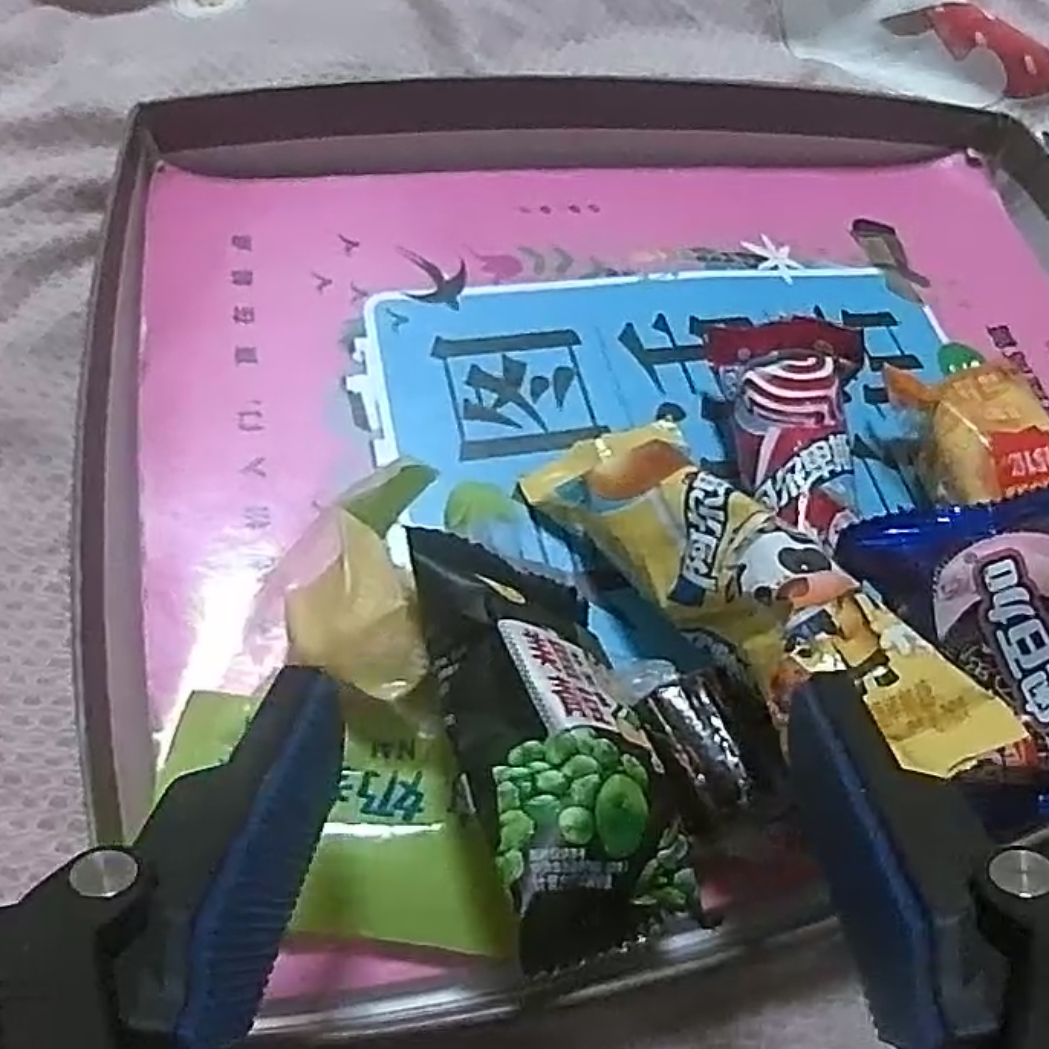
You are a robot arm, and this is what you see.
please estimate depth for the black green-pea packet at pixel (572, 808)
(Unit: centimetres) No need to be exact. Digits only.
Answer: 13
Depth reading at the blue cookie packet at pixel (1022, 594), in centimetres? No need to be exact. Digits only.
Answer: 16
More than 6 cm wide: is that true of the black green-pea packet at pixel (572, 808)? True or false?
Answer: false
